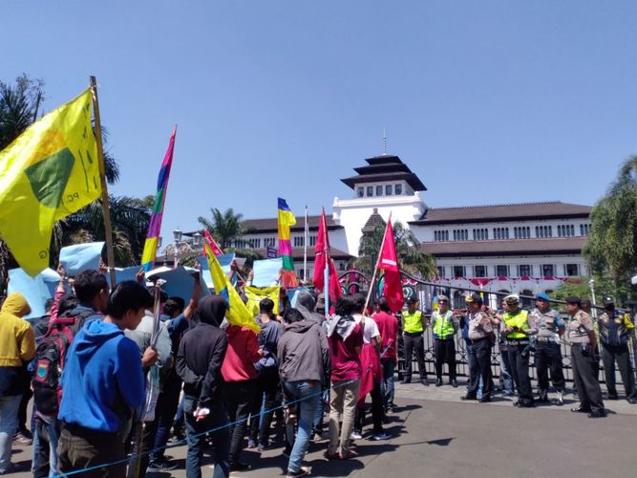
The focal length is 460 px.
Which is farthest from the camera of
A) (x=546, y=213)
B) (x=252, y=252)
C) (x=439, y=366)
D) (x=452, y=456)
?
(x=546, y=213)

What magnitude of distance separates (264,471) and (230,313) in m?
1.83

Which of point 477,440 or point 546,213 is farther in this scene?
point 546,213

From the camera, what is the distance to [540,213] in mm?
52107

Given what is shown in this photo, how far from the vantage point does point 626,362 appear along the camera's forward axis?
803 cm

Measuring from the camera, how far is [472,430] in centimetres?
638

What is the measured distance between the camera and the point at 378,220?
57.9 metres

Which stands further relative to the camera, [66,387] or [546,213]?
[546,213]

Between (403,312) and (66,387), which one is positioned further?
(403,312)

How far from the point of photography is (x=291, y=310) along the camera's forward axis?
18.4 feet

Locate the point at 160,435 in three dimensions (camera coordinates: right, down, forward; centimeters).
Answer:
(-170, 212, 506)

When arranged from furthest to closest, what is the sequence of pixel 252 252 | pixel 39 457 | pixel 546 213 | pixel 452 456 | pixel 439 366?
pixel 546 213, pixel 252 252, pixel 439 366, pixel 452 456, pixel 39 457

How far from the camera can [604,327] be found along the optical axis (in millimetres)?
8336

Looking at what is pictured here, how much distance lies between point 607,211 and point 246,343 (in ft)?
85.8

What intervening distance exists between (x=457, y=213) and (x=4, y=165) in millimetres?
56086

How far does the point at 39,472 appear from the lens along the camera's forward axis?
438cm

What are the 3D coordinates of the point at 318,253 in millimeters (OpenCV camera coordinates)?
(3, 270, 8439)

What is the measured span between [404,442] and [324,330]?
1892 mm

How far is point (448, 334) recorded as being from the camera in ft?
31.0

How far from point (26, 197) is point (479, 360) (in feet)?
24.2

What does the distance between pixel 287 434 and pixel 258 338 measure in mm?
1107

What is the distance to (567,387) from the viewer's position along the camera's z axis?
9416 mm

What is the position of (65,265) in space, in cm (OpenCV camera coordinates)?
(-337, 35, 627)
